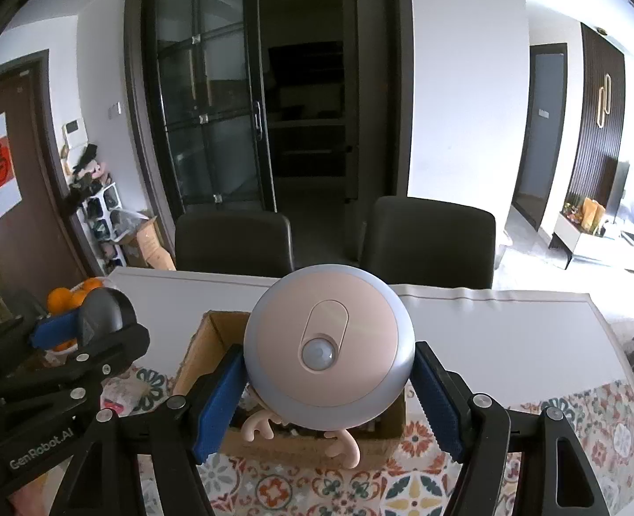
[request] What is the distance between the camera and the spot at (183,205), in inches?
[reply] 65.0in
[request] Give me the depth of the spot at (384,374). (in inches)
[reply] 3.5in
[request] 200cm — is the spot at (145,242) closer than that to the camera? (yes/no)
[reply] yes
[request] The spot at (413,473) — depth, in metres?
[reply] 0.257m
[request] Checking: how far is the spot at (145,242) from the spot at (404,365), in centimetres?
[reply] 189.3cm
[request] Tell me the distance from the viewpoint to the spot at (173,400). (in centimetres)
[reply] 7.1cm
